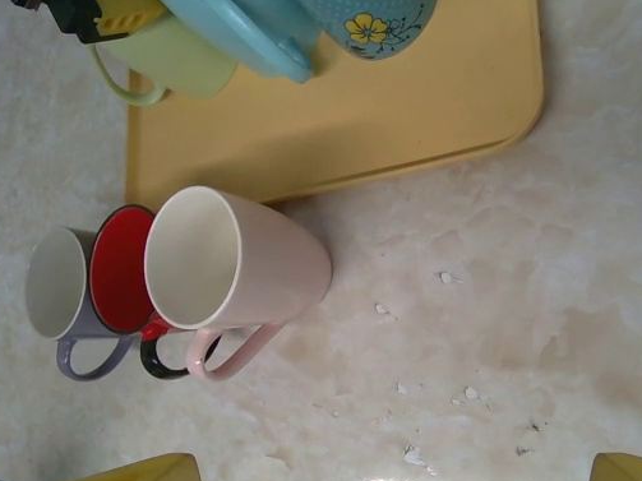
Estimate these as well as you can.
Which side of the green mug near (x=166, y=52), left or right as the camera sees it, would you poke so that it slides closer to the blue mug near (x=373, y=15)?
Answer:
left
A crop window starts centred on the image; to bring it closer to the yellow tray near (x=458, y=97), should it slide left or right?
Answer:
right
Would the yellow tray near (x=458, y=97) mostly fit inside a crop of the image's left half?
Answer:
no
Pulling the green mug near (x=166, y=52) to centre it in the picture: is the trailing edge its right or left side?
Answer:
left
Suppose the pale pink mug near (x=245, y=280) leans over sideways onto the blue mug near (x=373, y=15). Which side of the pale pink mug near (x=245, y=280) should be propped, left or right, camera's view?
Answer:
right
